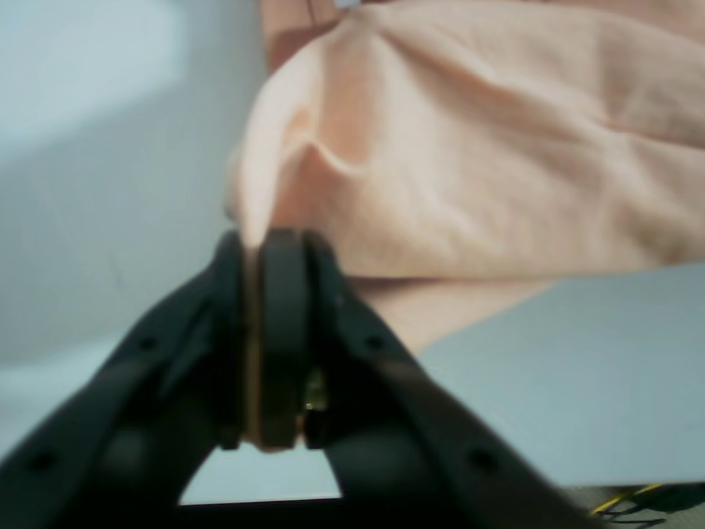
Give the depth of the spot at pixel (660, 49) relative to the camera. Report lengths in inches. Leave out the unit.
6.6
The spot at pixel (15, 215) — depth? Report lengths in inches. Leave out the unit.
7.4
is the spot at pixel (78, 133) further away than 13 inches from cam
Write 1 for yes and 0 for no.
0
Tell me the distance from the camera to the spot at pixel (575, 325). Report lengths in inches. Leave out the unit.
8.1
The spot at pixel (15, 68) or the spot at pixel (682, 429), which one's closer?
spot at pixel (15, 68)
